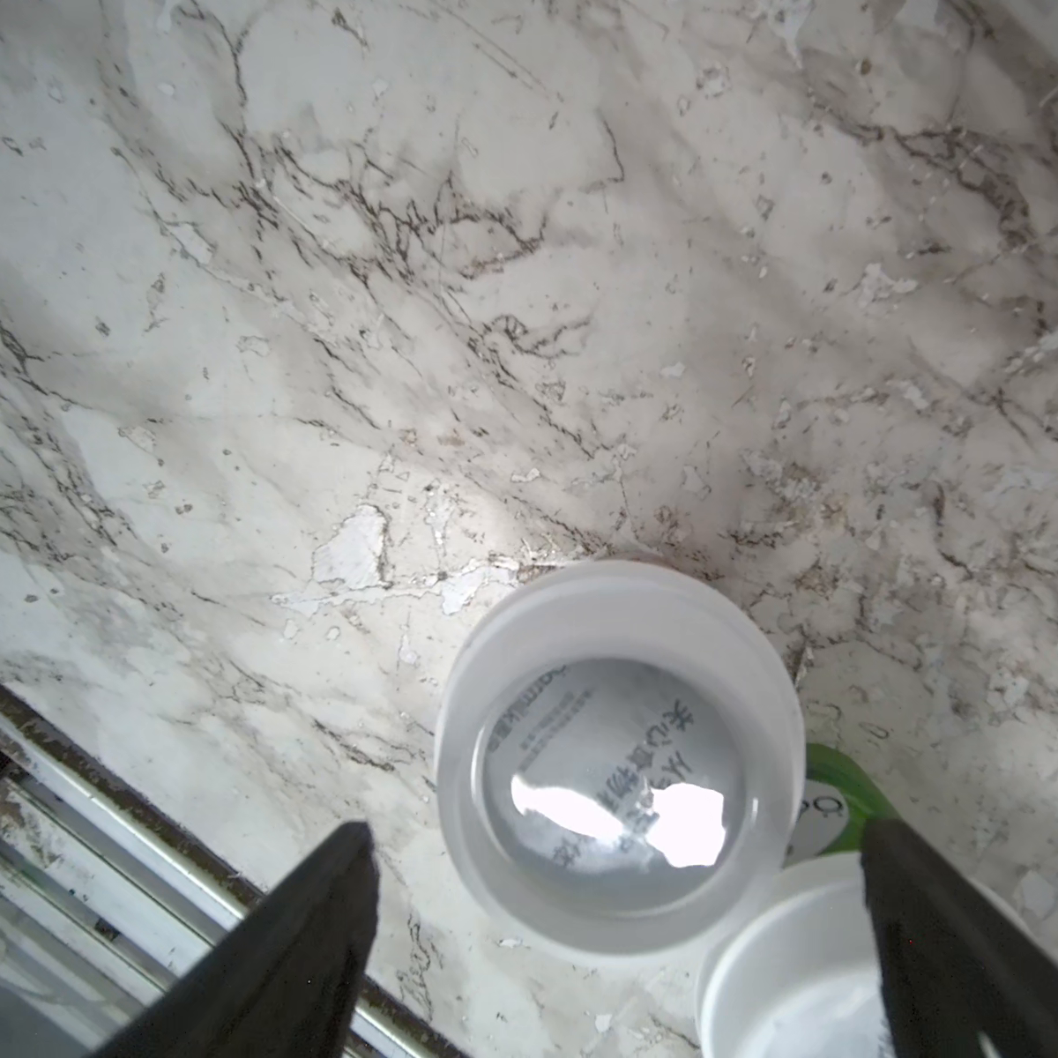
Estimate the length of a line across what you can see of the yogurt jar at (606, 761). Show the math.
Real size ≈ 6.6 cm
Edges: (436, 767), (804, 756)
Apparent size = √((804 − 436)² + (767 − 756)²) = 368 px
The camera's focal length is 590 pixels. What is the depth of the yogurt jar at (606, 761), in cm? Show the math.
Distance from the camera = focal length × real size / apparent size = 590 × 6.6 / 368 = 10.6 cm
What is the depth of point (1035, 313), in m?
0.155
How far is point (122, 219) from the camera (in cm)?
17.3
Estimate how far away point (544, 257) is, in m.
0.164
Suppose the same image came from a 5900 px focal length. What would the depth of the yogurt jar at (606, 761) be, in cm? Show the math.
Distance from the camera = focal length × real size / apparent size = 5900 × 6.6 / 368 = 105.8 cm
